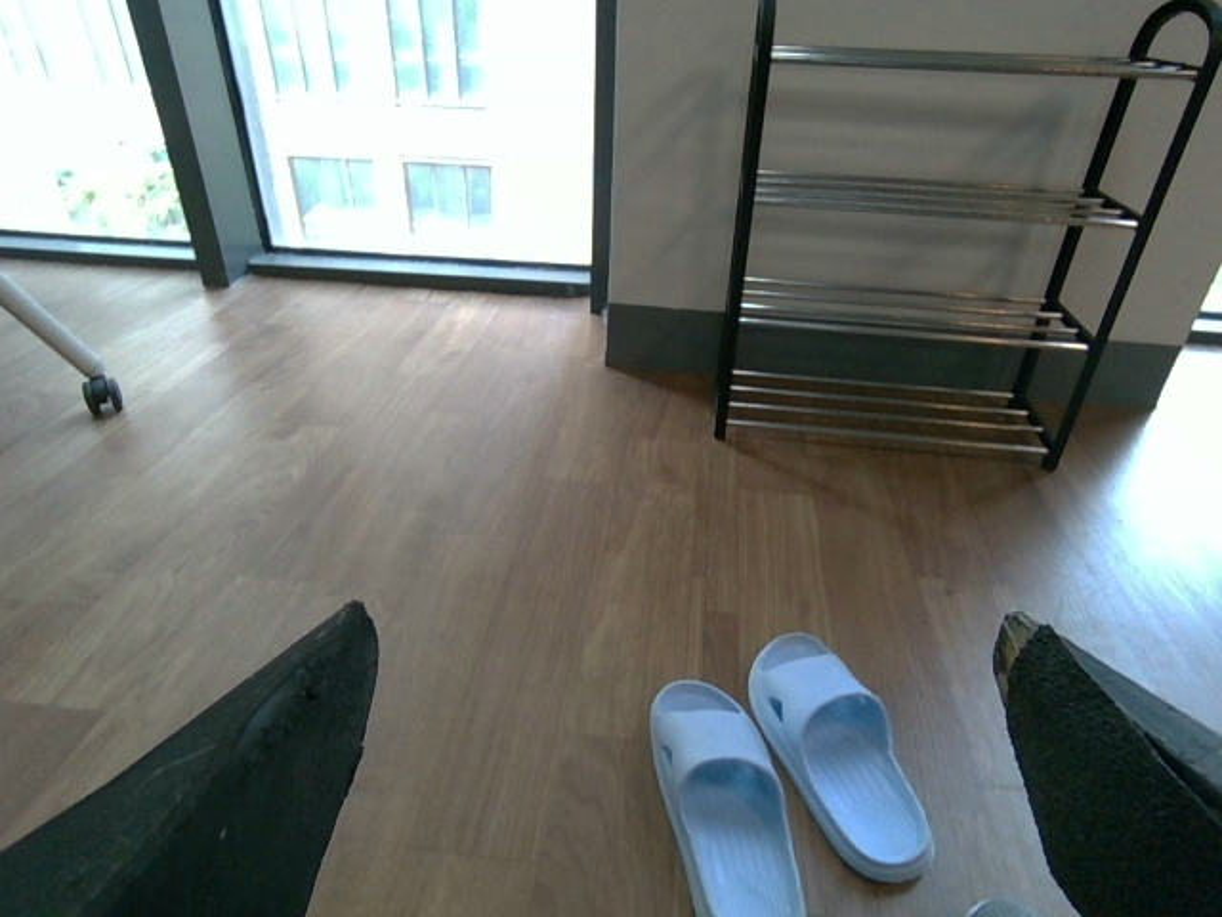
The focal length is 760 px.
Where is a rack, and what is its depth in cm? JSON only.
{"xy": [919, 415], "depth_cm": 118.6}
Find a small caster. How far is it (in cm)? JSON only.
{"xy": [100, 390], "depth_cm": 120.3}
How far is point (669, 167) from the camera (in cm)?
115.0
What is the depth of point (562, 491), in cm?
100.4
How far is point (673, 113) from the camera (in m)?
1.11
